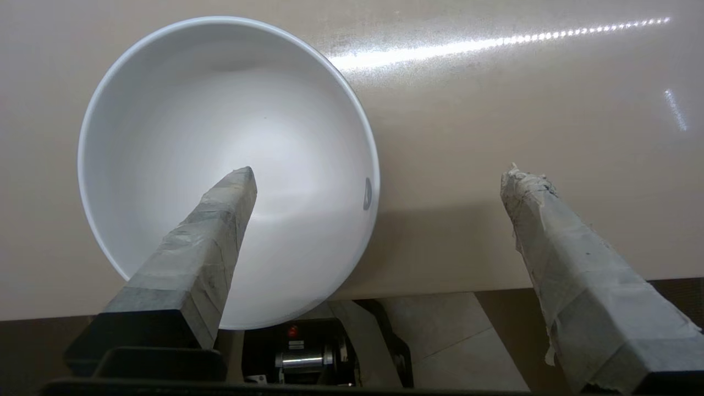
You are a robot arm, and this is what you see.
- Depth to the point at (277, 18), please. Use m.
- Estimated at 0.179 metres.
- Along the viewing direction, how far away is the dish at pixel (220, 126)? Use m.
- 0.166 metres.
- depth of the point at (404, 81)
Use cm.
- Maybe 17.9 centimetres.
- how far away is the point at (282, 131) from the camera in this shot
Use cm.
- Approximately 17.0 centimetres.
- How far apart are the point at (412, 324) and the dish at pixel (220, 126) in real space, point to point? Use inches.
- roughly 44.5 inches
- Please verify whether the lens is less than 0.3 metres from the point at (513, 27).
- yes
